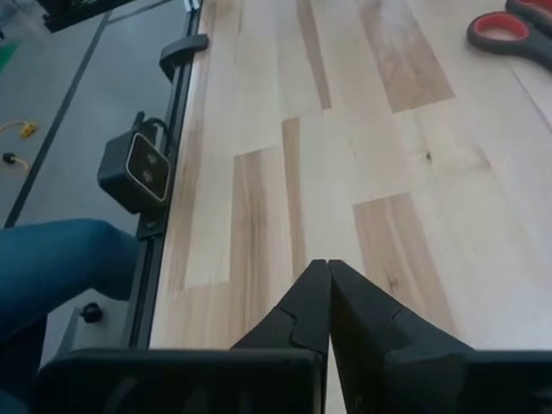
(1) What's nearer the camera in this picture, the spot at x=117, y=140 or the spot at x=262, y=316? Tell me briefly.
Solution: The spot at x=262, y=316 is nearer the lens.
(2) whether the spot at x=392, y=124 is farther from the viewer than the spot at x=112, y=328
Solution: no
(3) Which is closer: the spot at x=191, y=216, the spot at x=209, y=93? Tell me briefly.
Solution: The spot at x=191, y=216 is the nearer one.
